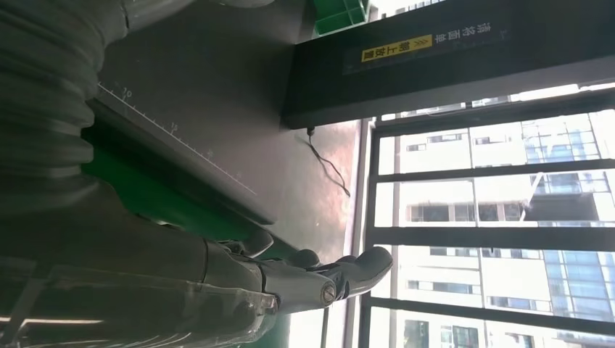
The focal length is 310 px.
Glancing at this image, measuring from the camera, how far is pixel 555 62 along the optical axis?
30.5cm

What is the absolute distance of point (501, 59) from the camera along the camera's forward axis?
0.328 meters

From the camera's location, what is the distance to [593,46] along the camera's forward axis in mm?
296

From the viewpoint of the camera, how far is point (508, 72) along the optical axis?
12.56 inches

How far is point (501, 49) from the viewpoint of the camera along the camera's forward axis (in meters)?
0.333
